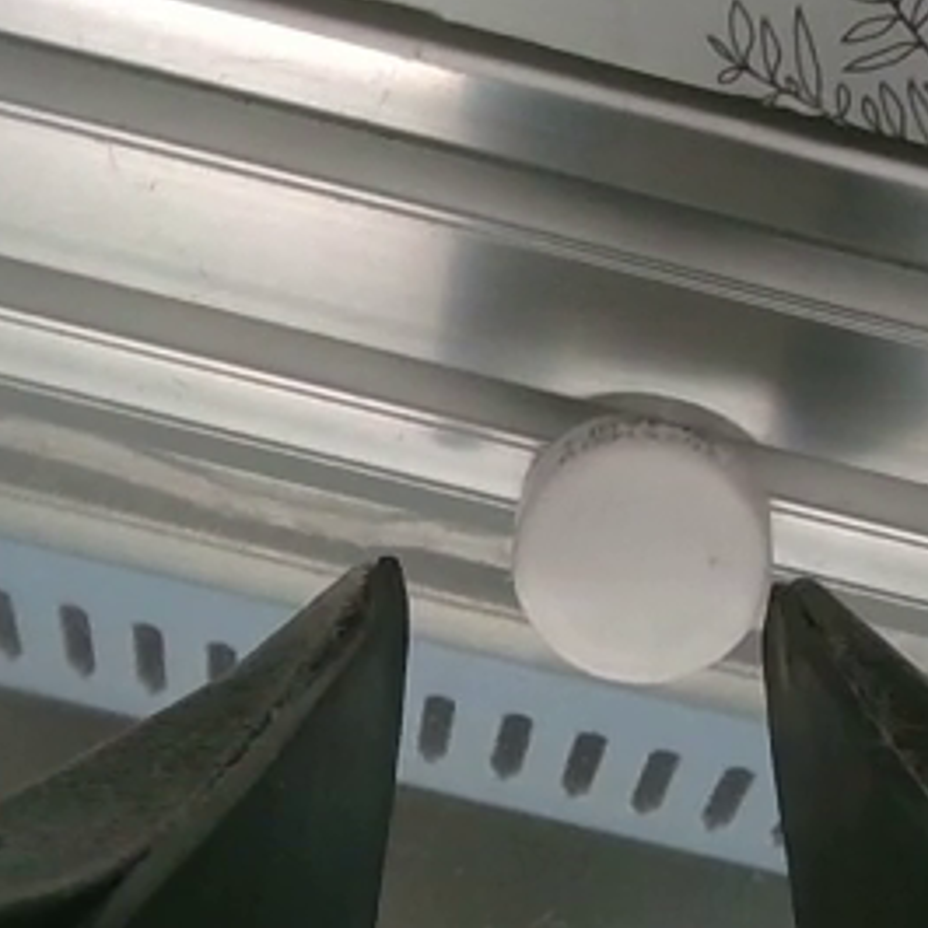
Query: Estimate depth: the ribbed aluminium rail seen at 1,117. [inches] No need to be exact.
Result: 6 inches
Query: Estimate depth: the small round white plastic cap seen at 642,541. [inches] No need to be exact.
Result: 6 inches
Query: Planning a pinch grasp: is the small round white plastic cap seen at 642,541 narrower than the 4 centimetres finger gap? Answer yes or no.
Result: Yes
